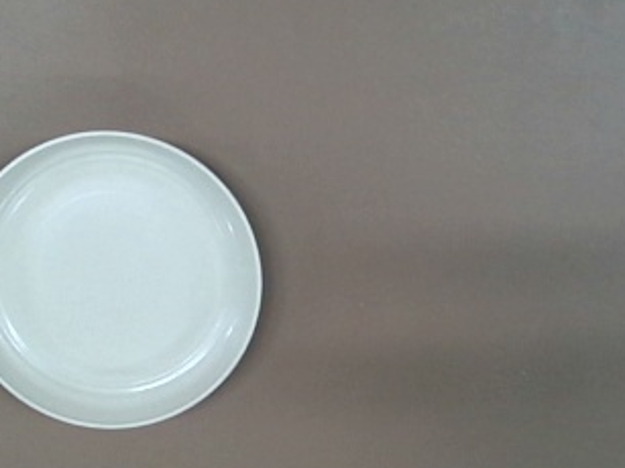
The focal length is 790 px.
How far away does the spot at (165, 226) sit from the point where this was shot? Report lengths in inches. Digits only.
20.2

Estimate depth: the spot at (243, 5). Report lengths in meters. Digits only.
0.504

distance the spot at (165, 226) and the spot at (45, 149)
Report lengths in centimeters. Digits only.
9.2

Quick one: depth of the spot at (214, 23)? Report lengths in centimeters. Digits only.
50.3

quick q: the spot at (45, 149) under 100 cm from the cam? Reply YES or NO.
YES

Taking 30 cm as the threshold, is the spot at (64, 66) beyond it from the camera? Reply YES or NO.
YES

